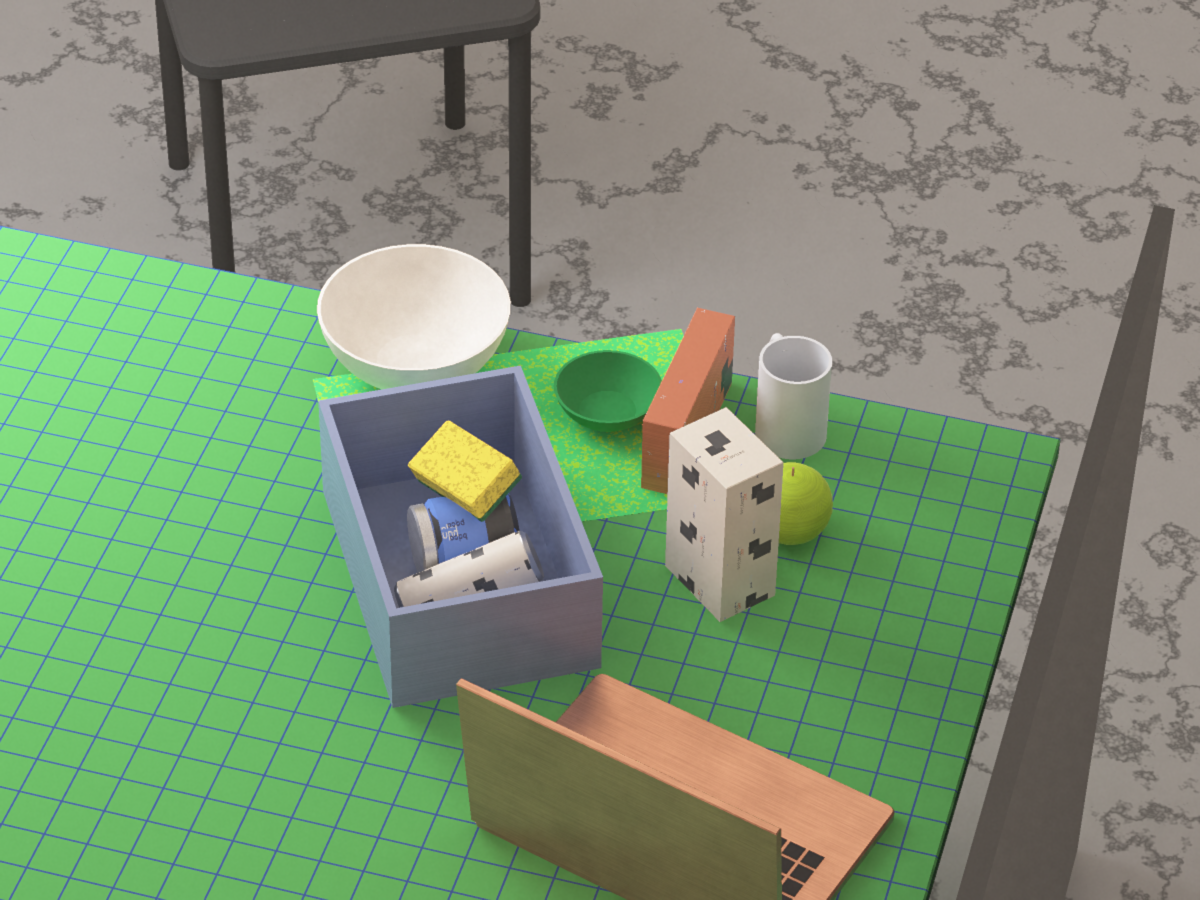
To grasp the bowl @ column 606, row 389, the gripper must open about 0.3 ft.
